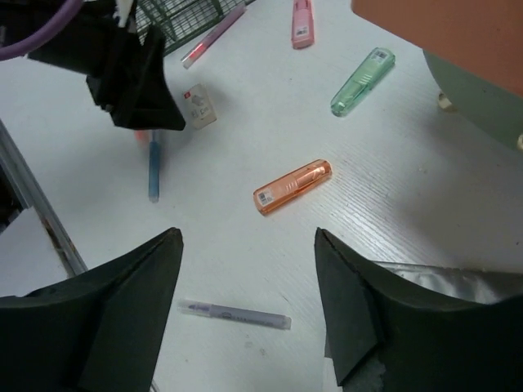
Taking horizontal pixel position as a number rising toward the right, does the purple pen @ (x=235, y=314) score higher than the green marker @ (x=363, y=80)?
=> no
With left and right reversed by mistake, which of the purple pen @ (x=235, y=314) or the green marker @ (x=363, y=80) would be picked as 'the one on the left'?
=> the green marker
